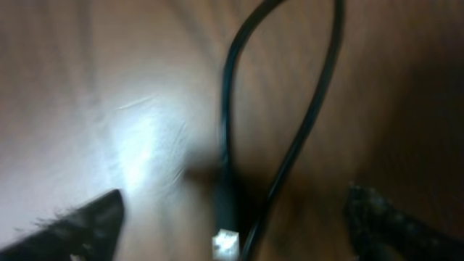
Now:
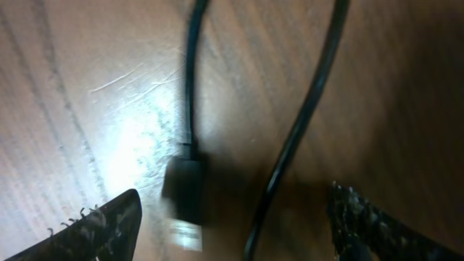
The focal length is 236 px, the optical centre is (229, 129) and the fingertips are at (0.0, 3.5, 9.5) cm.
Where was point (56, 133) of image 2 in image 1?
[86, 141]
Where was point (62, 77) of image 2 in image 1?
[98, 94]
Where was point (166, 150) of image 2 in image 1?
[180, 162]
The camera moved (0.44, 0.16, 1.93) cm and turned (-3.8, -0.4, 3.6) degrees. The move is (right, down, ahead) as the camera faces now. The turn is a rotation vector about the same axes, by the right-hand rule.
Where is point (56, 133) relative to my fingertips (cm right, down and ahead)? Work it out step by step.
In image 1: (86, 141)
Lens distortion: small
Corrected for the turn = (86, 141) rotated by (3.8, 0.4, -3.6) degrees = (89, 134)
Shift in x = 89 - 56 = 33 px
Pixels from centre = 89 - 229 = -140 px
Depth = (focal length · move right - pixels from centre · move ahead) / shift = (236 · 0.44 - (-140) · 1.93) / 33 = (103.84 - (-270.2)) / 33 = 374.04 / 33 = 11.3 cm
Right of the camera = (x - centre x) · depth / focal length = (56 - 229) · 11.3 / 236 = -8.3 cm
Down from the camera = (y - centre y) · depth / focal length = (133 - 129) · 11.3 / 236 = 0.2 cm
From the fingertips = (right, down, depth) - fingertips = (-8.3, 0.2, 11.3) - (0.0, 3.5, 9.5) = (-8.3, -3.3, 1.8) cm
Between the fingers? no
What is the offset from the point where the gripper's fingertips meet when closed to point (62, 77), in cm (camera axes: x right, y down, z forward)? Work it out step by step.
In image 1: (98, 94)
Lens distortion: small
Corrected for the turn = (98, 94) rotated by (3.8, 0.4, -3.6) degrees = (96, 86)
Shift in x = 96 - 62 = 34 px
Pixels from centre = 96 - 229 = -133 px
Depth = (focal length · move right - pixels from centre · move ahead) / shift = (236 · 0.44 - (-133) · 1.93) / 34 = (103.84 - (-256.69)) / 34 = 360.53 / 34 = 10.6 cm
Right of the camera = (x - centre x) · depth / focal length = (62 - 229) · 10.6 / 236 = -7.5 cm
Down from the camera = (y - centre y) · depth / focal length = (77 - 129) · 10.6 / 236 = -2.3 cm
From the fingertips = (right, down, depth) - fingertips = (-7.5, -2.3, 10.6) - (0.0, 3.5, 9.5) = (-7.5, -5.8, 1.1) cm
Between the fingers? no
